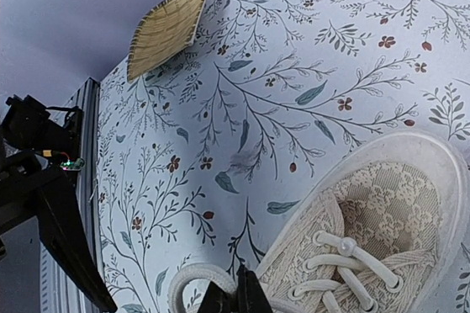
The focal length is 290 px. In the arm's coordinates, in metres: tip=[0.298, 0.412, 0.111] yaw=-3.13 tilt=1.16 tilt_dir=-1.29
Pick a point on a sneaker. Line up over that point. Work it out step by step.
Sneaker: at (382, 191)
Where the gripper would land: (283, 290)
Error right in the picture ≈ 0.058 m
Error up in the picture ≈ 0.043 m
Picture right, in the arm's axes = (cos(yaw), sin(yaw)) = (cos(-3.13), sin(-3.13)) = (-1.000, -0.012)
Picture up, in the arm's axes = (-sin(yaw), cos(yaw)) = (0.012, -1.000)
Move = error right * picture right + error up * picture up = 0.058 * (-1.000, -0.012) + 0.043 * (0.012, -1.000) = (-0.057, -0.044) m
Goal = tip + move = (0.298, 0.412) + (-0.057, -0.044) = (0.241, 0.368) m
Distance to move = sqrt((-0.057)^2 + (-0.044)^2) = 0.072 m
Already lined up (within 0.02 m)? 0.072 >= 0.02, so no
